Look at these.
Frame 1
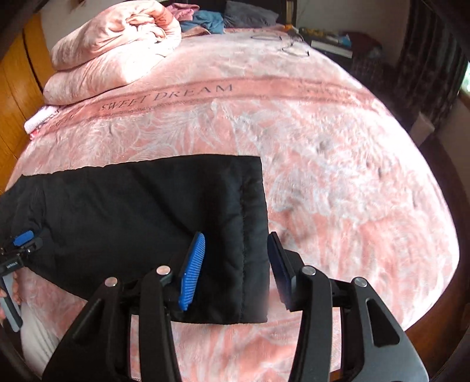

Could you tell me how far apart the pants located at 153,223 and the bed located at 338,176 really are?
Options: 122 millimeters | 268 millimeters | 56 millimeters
268 millimeters
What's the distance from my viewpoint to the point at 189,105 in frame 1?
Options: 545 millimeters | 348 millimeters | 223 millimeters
348 millimeters
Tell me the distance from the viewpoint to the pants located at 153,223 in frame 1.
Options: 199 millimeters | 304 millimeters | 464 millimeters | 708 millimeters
199 millimeters
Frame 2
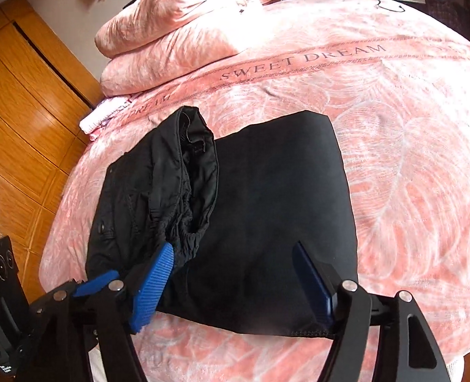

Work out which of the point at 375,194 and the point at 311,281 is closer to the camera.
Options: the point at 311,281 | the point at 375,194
the point at 311,281
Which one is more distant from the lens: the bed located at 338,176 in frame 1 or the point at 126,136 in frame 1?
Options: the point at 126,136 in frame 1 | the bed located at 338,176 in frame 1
the point at 126,136 in frame 1
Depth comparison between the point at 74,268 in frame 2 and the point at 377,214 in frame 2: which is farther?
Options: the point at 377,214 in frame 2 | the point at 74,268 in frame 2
the point at 74,268 in frame 2
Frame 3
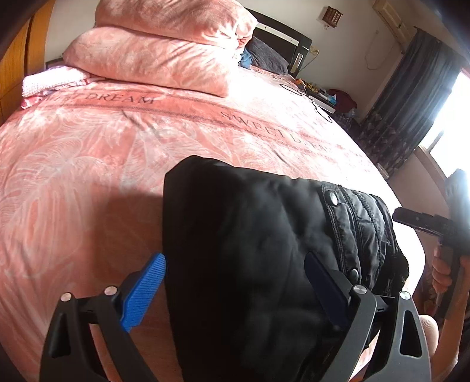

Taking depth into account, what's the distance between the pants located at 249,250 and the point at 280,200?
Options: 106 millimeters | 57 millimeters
57 millimeters
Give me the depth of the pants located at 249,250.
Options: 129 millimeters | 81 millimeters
129 millimeters
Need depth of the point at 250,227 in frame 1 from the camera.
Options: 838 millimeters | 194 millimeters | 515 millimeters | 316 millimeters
194 millimeters
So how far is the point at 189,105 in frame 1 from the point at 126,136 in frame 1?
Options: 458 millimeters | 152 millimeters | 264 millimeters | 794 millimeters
152 millimeters
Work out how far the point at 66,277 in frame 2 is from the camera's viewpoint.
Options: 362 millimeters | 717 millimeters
362 millimeters
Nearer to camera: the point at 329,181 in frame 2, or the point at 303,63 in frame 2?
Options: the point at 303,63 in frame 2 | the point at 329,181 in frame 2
the point at 329,181 in frame 2
